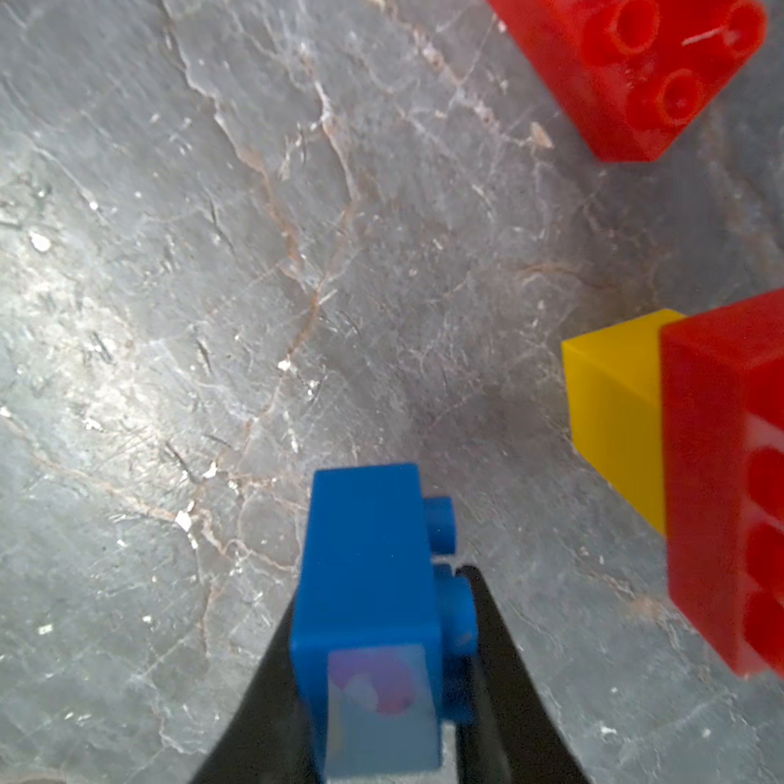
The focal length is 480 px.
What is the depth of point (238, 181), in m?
0.104
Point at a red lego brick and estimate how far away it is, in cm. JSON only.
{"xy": [633, 19], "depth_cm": 8.9}
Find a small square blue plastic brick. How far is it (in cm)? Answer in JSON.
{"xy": [385, 628], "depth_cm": 6.4}
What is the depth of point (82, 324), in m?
0.107
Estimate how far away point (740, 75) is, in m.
0.117
